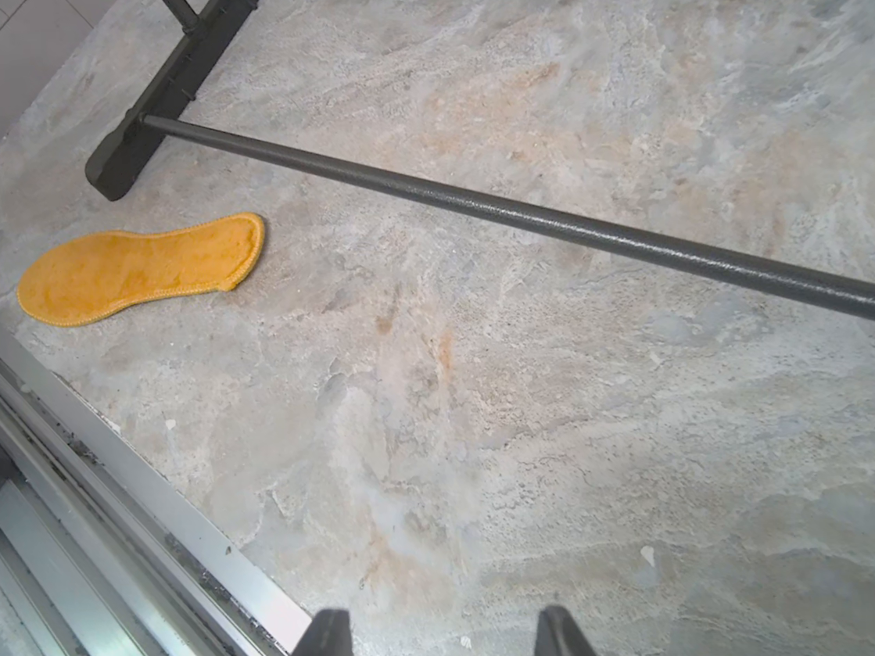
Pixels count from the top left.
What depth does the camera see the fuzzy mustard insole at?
About 15.6 inches.
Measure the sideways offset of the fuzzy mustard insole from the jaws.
10.0 inches to the left.
